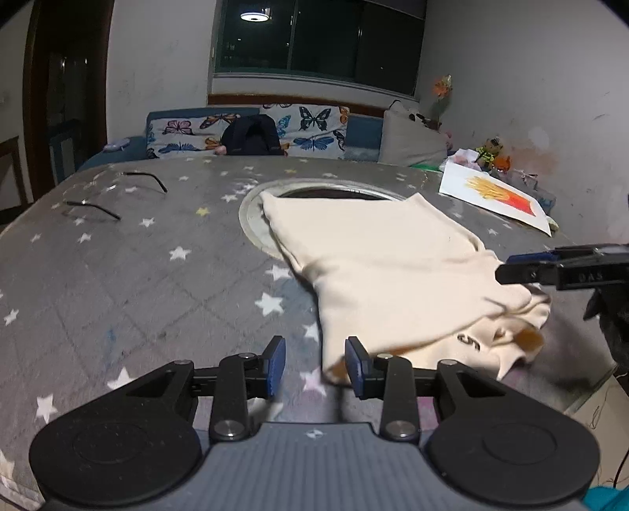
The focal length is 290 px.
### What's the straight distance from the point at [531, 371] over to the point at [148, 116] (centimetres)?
217.2

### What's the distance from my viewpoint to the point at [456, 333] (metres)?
0.207

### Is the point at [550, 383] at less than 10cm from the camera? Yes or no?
no

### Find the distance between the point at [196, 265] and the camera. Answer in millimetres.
265

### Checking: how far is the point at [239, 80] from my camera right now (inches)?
81.3

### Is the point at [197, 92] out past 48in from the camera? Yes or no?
yes

